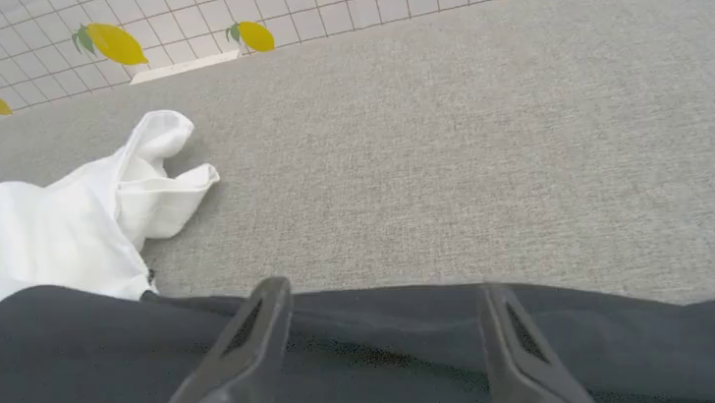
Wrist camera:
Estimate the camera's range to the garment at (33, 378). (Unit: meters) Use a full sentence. The estimated depth of the garment at (33, 378) from the camera is 0.182 m.
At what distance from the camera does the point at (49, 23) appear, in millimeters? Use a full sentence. The camera is separated from the point at (49, 23) by 885 mm.
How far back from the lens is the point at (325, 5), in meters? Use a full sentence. The camera sees the point at (325, 5) at a depth of 0.836 m.
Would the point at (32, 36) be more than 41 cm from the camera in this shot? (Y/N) Y
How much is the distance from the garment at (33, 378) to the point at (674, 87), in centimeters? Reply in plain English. Straight-line distance, the garment at (33, 378) to the point at (674, 87): 29.7 cm.
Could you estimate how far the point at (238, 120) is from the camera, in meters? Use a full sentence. The distance between the lens and the point at (238, 120) is 0.297 m.
